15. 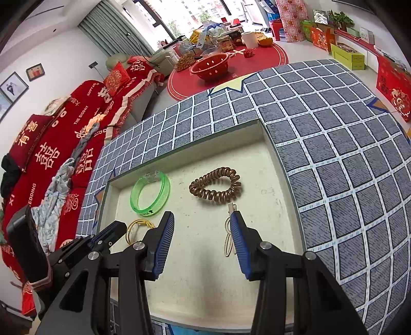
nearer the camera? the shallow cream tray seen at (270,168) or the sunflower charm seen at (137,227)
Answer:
the shallow cream tray
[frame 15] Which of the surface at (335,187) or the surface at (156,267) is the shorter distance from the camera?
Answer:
Pretty sure it's the surface at (156,267).
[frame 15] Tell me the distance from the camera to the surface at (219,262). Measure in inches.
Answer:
The camera is 5.7 inches from the surface at (219,262).
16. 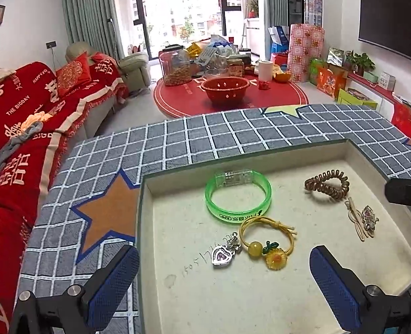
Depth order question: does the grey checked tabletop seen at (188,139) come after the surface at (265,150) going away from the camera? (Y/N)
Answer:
Y
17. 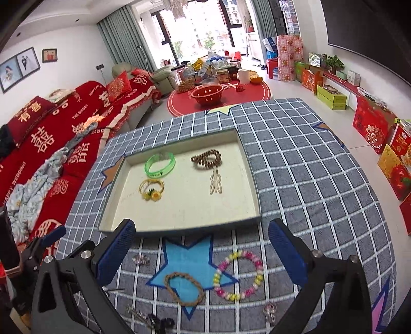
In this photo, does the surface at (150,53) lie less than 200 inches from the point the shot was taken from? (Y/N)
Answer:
Y
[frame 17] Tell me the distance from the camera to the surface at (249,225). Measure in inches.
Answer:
Its depth is about 8.1 inches.
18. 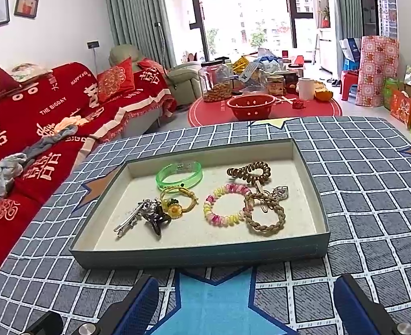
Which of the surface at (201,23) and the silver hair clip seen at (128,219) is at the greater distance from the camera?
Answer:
I think the surface at (201,23).
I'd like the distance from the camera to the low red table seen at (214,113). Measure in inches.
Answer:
Somewhere near 42.7 inches.
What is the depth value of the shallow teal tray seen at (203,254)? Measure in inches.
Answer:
Somewhere near 8.8 inches.
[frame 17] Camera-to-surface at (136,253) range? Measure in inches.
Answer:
It's 9.2 inches away.
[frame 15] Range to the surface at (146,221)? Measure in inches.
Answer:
Roughly 8.3 inches.
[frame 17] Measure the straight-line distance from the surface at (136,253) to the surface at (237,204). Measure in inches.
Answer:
Roughly 7.6 inches.
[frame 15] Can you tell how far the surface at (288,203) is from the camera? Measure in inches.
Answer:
Somewhere near 5.2 inches.
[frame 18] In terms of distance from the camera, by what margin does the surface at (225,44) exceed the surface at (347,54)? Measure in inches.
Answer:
72.8 inches.
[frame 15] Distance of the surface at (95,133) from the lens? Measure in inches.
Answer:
40.6 inches, roughly.
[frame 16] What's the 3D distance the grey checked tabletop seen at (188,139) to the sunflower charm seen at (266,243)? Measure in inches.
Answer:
9.1 inches or so.
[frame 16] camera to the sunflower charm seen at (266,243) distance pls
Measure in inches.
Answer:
Estimated at 6.6 inches.
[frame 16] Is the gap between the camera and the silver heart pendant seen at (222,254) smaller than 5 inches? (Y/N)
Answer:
N
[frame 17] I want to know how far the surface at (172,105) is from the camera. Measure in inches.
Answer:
Looks like 37.9 inches.
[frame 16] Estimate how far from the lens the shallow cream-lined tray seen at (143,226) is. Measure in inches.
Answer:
It's roughly 7.6 inches from the lens.
